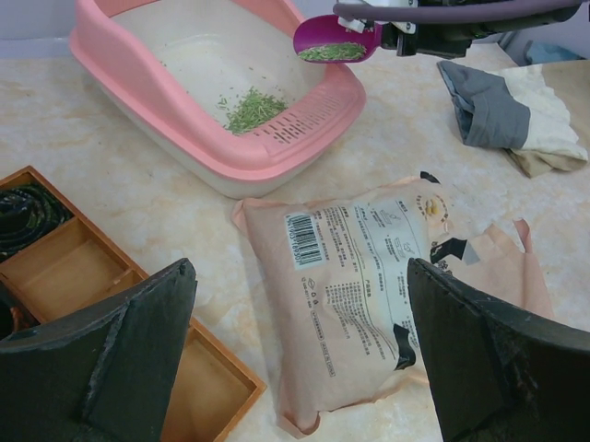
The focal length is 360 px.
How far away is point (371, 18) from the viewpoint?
296mm

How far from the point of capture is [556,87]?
0.697 m

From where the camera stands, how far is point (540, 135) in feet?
1.961

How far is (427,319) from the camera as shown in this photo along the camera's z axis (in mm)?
125

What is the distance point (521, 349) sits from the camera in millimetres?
71

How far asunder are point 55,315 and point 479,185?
0.593 meters

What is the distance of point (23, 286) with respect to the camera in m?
0.354

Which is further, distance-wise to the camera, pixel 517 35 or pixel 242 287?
pixel 517 35

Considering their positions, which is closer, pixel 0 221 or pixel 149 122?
pixel 0 221

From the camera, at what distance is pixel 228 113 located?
54.8 cm

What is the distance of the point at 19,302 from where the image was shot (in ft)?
0.993

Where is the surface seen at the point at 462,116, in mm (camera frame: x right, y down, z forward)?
(296, -191, 650)

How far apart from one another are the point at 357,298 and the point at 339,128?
0.727 ft

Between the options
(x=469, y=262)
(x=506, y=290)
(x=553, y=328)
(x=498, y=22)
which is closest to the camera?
(x=553, y=328)

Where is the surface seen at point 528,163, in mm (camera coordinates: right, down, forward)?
(383, -97, 595)

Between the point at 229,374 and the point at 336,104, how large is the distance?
0.347 m

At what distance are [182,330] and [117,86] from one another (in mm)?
391
